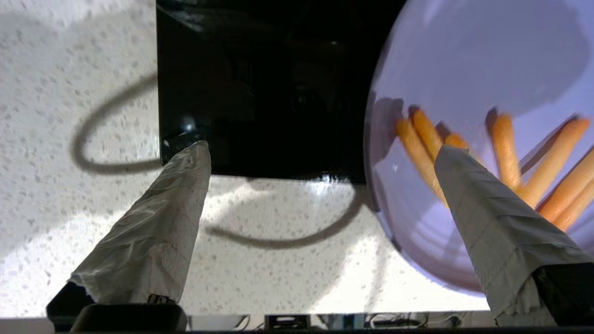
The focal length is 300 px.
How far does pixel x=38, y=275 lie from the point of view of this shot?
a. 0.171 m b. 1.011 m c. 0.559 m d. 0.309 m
a
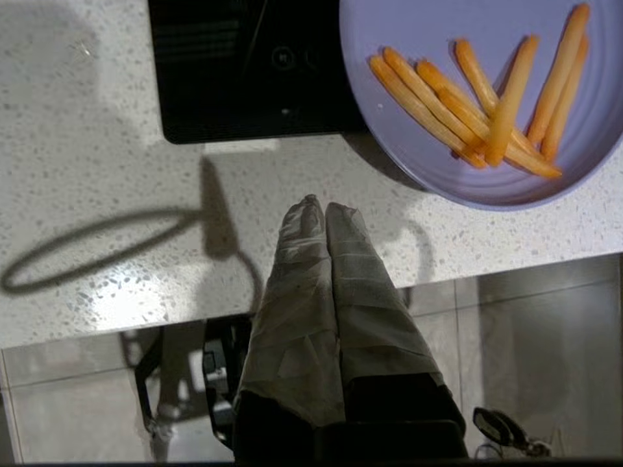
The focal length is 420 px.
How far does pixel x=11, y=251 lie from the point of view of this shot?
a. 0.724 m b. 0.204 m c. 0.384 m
b
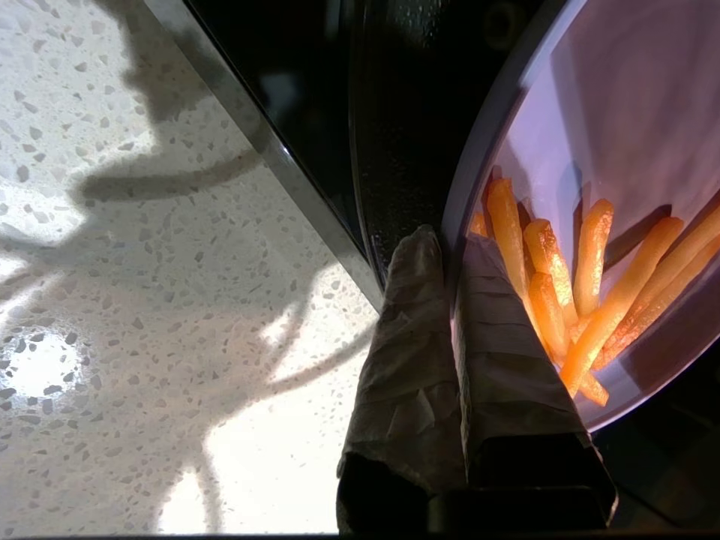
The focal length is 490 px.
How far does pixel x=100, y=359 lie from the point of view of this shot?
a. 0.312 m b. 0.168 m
b
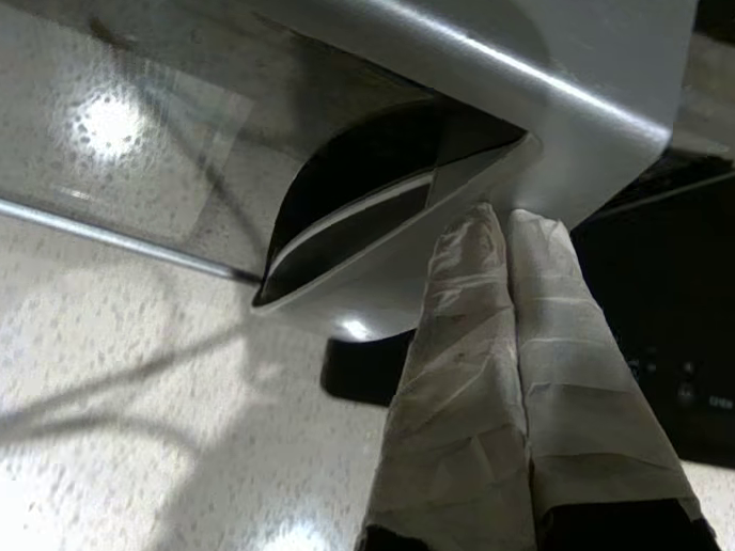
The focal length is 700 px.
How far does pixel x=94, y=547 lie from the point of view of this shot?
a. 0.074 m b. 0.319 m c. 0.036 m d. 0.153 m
b
